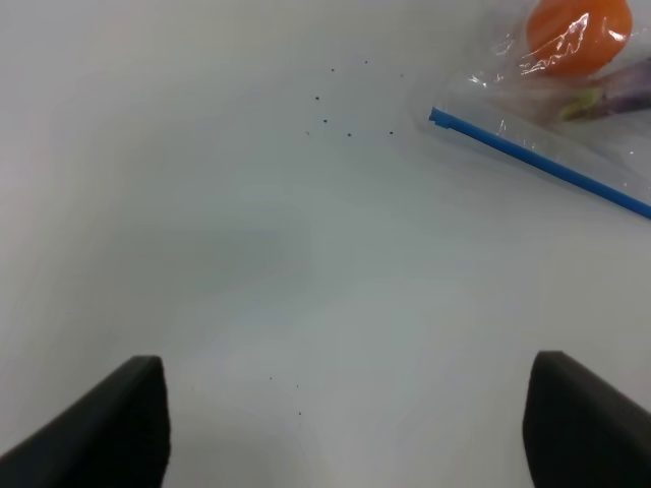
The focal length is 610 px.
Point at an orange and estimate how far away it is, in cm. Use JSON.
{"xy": [575, 35], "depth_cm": 37.2}
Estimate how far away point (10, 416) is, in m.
0.31
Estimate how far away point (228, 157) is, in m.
0.39
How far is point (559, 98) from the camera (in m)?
0.39
